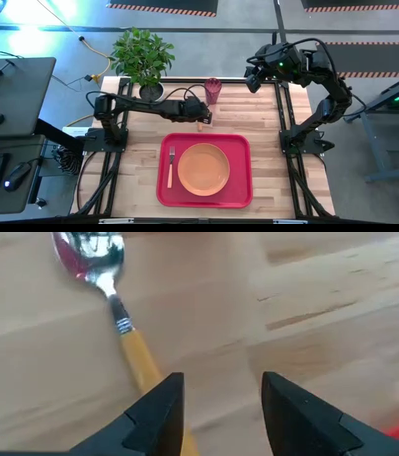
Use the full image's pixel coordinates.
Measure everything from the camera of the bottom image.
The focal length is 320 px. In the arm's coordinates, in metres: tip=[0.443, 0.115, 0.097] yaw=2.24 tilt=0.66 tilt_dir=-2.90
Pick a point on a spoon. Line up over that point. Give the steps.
Spoon: pixel (118, 310)
Going straight down, the gripper lands at: (165, 399)
Offset right in the picture: about -0.033 m
Offset up in the picture: about 0.057 m
Picture right, in the arm's axes = (cos(yaw), sin(yaw)) = (cos(2.24), sin(2.24)) = (-0.620, 0.784)
Picture up, in the arm's axes = (-sin(yaw), cos(yaw)) = (-0.784, -0.620)
Move = offset right * picture right + offset up * picture up = -0.033 * (-0.620, 0.784) + 0.057 * (-0.784, -0.620) = (-0.024, -0.061) m
Goal = tip + move = (0.443, 0.115) + (-0.024, -0.061) = (0.419, 0.054) m
Length of the move = sqrt((-0.024)^2 + (-0.061)^2) = 0.066 m
Already lined up (within 0.02 m)? 0.066 >= 0.02, so no
